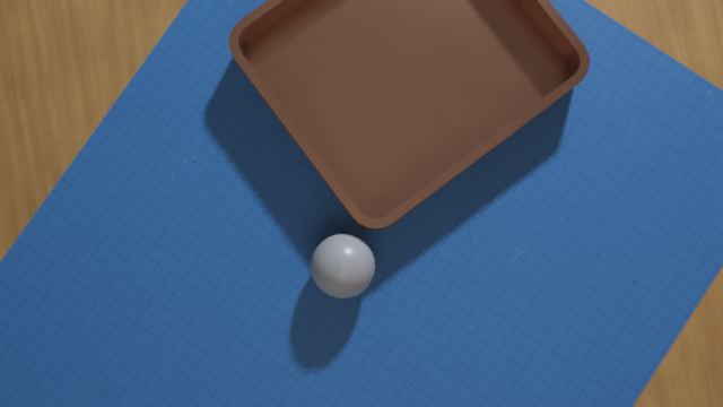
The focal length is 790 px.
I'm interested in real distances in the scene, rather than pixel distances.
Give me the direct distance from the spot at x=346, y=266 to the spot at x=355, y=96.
124 mm
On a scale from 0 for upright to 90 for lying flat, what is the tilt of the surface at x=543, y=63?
90°
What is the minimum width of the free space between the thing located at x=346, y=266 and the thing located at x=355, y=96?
8 mm
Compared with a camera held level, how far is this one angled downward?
85°
